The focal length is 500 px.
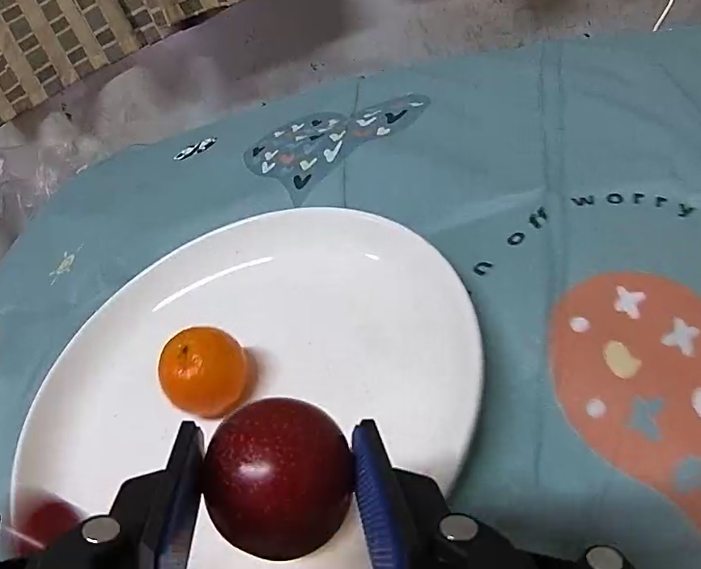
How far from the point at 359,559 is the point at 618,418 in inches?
4.38

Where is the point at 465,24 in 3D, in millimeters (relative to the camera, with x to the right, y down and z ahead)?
(230, -487, 831)

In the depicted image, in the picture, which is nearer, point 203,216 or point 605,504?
point 605,504

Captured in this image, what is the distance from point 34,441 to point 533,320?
0.277 metres

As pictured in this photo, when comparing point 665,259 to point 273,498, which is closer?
point 273,498

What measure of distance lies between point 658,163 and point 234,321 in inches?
10.82

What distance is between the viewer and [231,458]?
0.343 ft

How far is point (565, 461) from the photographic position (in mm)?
169

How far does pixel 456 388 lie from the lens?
18.5 cm

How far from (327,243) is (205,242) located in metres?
0.086

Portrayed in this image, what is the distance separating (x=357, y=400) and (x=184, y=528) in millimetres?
140

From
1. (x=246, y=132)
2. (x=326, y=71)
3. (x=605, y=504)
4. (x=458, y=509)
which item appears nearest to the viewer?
(x=605, y=504)

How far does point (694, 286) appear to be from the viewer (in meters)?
0.193

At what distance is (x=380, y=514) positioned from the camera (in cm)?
8.6

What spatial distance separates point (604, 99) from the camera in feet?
1.036

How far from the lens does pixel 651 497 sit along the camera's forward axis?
0.472ft

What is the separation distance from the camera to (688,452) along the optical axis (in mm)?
147

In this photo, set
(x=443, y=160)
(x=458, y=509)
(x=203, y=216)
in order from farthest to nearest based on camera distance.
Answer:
(x=203, y=216), (x=443, y=160), (x=458, y=509)

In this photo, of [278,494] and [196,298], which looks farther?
[196,298]

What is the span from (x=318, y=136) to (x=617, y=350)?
0.978ft

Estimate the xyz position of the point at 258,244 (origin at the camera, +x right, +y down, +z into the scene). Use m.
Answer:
(-0.057, -0.025, 0.305)

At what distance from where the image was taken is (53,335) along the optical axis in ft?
1.157

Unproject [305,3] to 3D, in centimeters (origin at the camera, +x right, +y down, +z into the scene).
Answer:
(-6.9, -53.7, 84.0)
